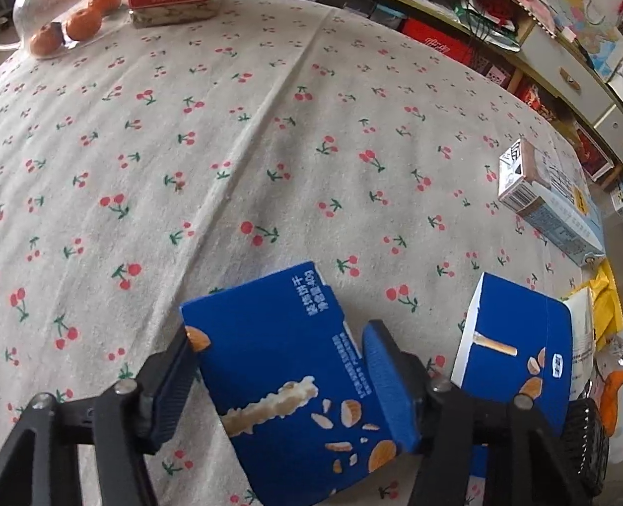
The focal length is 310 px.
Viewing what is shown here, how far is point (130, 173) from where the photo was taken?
139 millimetres

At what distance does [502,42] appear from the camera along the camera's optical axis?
672mm

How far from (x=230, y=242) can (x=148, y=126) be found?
0.309 feet

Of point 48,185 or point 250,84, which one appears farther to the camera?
point 250,84

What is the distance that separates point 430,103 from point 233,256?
0.21 metres

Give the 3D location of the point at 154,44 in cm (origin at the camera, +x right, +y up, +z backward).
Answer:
(-12.7, 17.7, -18.7)

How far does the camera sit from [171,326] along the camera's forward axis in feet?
0.38

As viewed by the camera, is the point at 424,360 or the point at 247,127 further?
the point at 247,127

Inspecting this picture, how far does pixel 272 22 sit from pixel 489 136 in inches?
8.85

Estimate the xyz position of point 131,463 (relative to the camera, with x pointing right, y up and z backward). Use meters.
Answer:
(-0.036, -0.045, -0.044)

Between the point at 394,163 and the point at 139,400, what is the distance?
0.18 metres

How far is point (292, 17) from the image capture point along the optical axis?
0.23 m

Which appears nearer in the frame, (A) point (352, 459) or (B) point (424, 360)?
(A) point (352, 459)

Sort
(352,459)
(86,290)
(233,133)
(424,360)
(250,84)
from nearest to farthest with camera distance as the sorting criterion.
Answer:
(352,459) < (86,290) < (424,360) < (233,133) < (250,84)

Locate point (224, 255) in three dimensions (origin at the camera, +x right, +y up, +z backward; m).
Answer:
(-0.039, -0.001, -0.135)

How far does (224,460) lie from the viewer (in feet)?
0.34

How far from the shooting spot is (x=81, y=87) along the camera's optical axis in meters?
0.16

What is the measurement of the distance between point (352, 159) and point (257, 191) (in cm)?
6.3

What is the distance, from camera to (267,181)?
156mm

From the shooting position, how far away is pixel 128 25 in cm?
19.8

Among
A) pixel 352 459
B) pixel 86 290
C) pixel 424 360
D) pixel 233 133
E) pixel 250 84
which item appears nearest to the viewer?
pixel 352 459

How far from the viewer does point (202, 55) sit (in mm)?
188

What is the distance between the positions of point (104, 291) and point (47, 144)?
12.0 centimetres
